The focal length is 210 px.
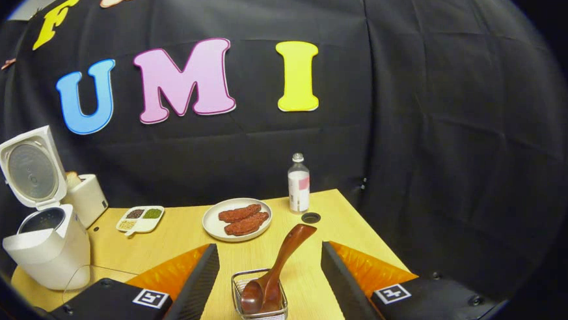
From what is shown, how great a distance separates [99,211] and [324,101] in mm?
1008

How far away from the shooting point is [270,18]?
63.3 cm

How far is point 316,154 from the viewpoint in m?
0.83

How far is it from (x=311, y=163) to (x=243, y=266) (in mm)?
542

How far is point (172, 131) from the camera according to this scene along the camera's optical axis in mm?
653

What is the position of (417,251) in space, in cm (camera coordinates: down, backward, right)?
(45.6, -68.9, 59.3)

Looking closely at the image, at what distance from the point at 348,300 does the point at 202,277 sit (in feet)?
0.27

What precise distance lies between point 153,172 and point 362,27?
3.819ft

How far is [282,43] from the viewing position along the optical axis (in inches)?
26.48

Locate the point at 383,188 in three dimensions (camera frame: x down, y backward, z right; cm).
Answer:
(14.5, -86.4, 45.4)

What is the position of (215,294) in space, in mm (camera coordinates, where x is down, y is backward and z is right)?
(297, -306, -124)

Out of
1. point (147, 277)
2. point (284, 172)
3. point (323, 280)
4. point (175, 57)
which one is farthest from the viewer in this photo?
point (284, 172)

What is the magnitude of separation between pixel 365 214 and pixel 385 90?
0.66m

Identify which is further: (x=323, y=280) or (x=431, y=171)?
(x=431, y=171)

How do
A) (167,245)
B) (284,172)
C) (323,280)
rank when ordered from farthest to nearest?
(284,172), (167,245), (323,280)

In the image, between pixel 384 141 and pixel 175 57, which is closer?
pixel 175 57

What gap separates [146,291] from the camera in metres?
0.06

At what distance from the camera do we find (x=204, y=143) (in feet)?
2.29

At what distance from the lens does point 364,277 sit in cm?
8.9

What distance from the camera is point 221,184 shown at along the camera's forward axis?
754 millimetres

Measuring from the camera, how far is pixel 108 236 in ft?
1.43

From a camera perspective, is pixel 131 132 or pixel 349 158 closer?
pixel 131 132

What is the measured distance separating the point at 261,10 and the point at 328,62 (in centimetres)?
36.5
